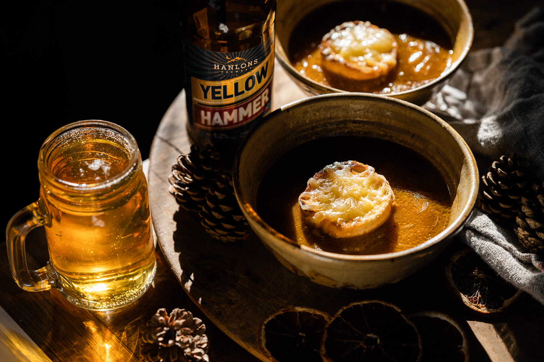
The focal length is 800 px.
Q: What distance separates the glass mason jar mug at pixel (89, 218) from the camera?
A: 52.6 centimetres
Q: Given the rustic stoneware bowl at pixel (354, 123) and the bowl rim at pixel (354, 257), return the one farther from the camera.
A: the rustic stoneware bowl
Q: Say the depth of the small pine cone at pixel (505, 188).
A: 59.7 centimetres
Q: Find the distance between the dried citrus slice at pixel (479, 284) and the camera.
A: 57.0 centimetres
Q: Between the dried citrus slice at pixel (479, 284) and the rustic stoneware bowl at pixel (354, 123), what's the distance?
A: 14.8 centimetres
